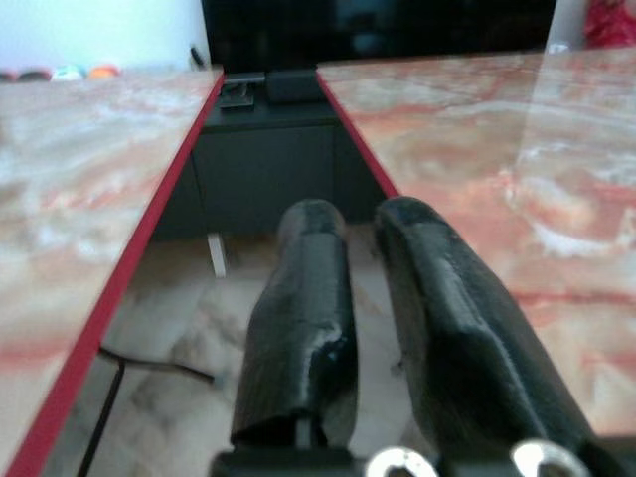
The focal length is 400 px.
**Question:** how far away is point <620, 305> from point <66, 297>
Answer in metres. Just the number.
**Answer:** 0.295

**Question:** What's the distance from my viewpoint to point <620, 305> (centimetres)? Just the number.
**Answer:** 20.4

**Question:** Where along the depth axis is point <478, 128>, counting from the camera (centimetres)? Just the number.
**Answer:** 45.9

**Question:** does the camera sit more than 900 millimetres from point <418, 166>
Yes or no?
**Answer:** No.

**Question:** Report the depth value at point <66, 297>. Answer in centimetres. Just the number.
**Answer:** 21.7

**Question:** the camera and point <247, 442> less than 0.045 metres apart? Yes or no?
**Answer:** No.

